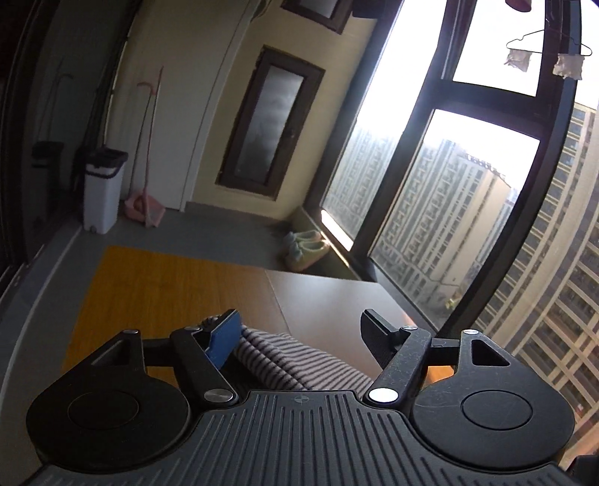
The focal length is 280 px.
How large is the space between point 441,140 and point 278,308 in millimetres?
1166

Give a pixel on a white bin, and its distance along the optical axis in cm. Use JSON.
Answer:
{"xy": [102, 186], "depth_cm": 110.7}

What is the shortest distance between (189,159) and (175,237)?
549 mm

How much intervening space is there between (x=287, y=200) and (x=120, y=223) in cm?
122.2

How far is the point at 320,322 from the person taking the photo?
0.42m

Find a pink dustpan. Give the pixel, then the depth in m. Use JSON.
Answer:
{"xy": [145, 210], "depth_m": 1.476}

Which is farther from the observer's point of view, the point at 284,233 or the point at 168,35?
the point at 284,233

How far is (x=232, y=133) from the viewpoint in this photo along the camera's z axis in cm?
173.1

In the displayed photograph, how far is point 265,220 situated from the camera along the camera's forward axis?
7.008 ft

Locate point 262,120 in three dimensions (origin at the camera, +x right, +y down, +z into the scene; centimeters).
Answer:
(-25.6, -88.4, 175.2)

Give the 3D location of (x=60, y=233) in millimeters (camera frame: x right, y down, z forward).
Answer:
(-1236, -83, 1043)

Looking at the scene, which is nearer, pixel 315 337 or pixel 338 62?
pixel 315 337

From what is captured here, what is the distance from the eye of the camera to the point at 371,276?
136.1cm

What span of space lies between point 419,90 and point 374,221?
2.505 ft

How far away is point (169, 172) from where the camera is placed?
166.4 centimetres

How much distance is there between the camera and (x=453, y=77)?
3.379ft

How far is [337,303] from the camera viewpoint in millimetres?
488

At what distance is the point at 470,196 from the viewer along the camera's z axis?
0.98m

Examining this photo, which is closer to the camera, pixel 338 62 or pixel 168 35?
pixel 168 35

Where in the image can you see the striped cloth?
[292,358]
